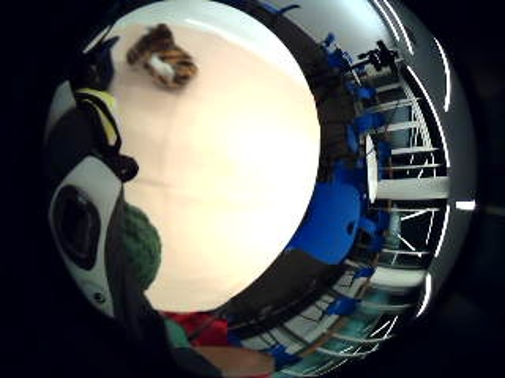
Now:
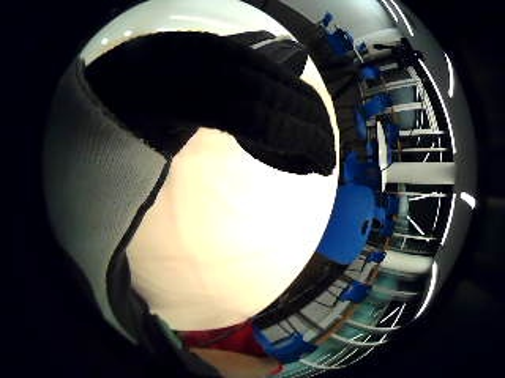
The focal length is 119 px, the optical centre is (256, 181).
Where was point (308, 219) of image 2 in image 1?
[287, 188]
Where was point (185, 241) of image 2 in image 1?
[170, 166]
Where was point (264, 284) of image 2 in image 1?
[239, 250]
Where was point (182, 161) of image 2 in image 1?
[188, 106]
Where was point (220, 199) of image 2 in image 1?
[208, 137]
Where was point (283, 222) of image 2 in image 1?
[261, 180]
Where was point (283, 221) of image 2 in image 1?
[261, 178]
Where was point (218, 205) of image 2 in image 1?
[206, 142]
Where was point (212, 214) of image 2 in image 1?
[199, 148]
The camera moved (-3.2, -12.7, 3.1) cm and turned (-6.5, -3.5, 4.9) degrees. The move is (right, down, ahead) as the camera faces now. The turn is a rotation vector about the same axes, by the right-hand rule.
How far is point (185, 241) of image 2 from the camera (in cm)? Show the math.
Same point in image 1: (170, 166)
Lens distortion: too large to triangulate
Estimated depth ≈ 15.3 cm
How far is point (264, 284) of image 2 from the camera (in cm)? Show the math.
Same point in image 1: (239, 250)
Lens distortion: too large to triangulate
Estimated depth ≈ 24.3 cm
